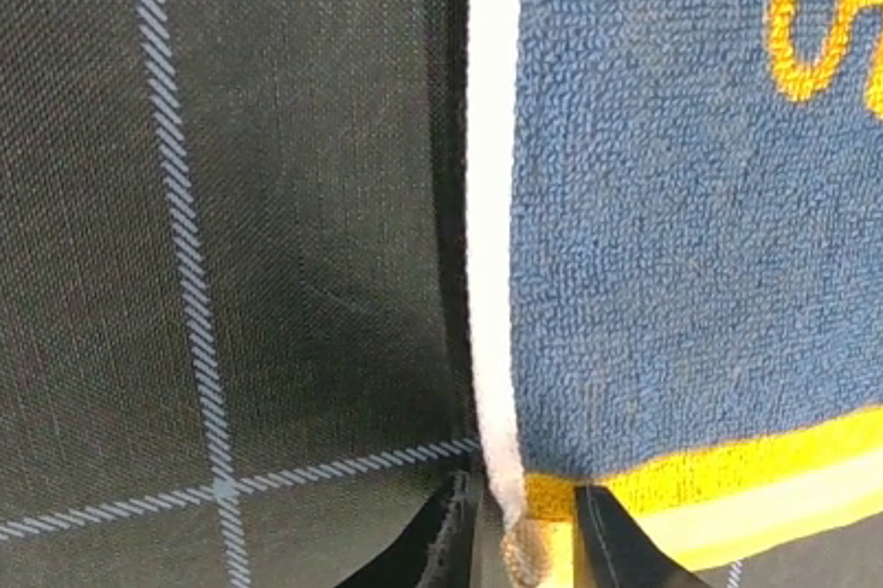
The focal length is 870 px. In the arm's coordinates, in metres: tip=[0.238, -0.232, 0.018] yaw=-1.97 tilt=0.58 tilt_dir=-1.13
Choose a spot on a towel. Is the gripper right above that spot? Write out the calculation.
Towel: at (857, 159)
Spot straight below the gripper: (520, 498)
Error right in the picture ≈ 0.060 m
Error up in the picture ≈ 0.055 m
Picture right, in the arm's axes = (cos(yaw), sin(yaw)) = (cos(-1.97), sin(-1.97)) = (-0.389, -0.921)
Picture up, in the arm's axes = (-sin(yaw), cos(yaw)) = (0.921, -0.389)
Move = error right × picture right + error up × picture up = 0.060 × (-0.389, -0.921) + 0.055 × (0.921, -0.389) = (0.027, -0.077) m
New position = tip + move = (0.238, -0.232) + (0.027, -0.077) = (0.265, -0.309) m
Length of the move = √(0.027² + (-0.077)²) = 0.082 m
Lined up (within 0.02 m)? 0.082 ≥ 0.02, so no
